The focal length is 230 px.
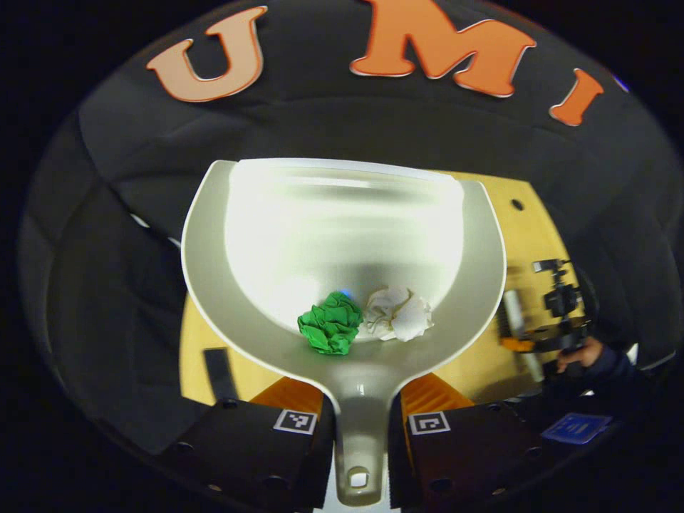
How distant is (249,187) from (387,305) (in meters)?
0.144

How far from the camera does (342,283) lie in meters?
0.158

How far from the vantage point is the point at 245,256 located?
6.12 inches

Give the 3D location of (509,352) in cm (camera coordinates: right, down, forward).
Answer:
(40.1, 26.7, 38.9)

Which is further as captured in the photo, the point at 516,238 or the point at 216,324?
the point at 516,238

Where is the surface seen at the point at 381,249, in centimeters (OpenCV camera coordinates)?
(2.9, -0.6, 16.5)

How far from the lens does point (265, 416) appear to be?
6.2cm

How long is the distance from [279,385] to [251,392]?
0.487m

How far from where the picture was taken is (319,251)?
0.163m

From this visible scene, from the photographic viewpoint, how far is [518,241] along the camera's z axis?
1.793ft

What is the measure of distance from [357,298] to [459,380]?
434 millimetres

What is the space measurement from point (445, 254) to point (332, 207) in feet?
0.319

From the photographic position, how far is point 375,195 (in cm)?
16.5

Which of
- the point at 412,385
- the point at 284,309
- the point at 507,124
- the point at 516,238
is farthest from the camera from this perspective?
the point at 516,238

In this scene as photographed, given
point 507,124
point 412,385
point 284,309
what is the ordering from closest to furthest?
1. point 412,385
2. point 284,309
3. point 507,124

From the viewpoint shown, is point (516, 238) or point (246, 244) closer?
point (246, 244)

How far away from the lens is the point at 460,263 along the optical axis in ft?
0.528

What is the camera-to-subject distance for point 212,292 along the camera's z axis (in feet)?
0.389

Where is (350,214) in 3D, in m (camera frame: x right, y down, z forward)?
(0.006, -0.036, 0.167)

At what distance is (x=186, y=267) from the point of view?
0.353 ft

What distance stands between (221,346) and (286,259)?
50.0 cm

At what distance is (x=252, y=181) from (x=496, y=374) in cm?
61.5
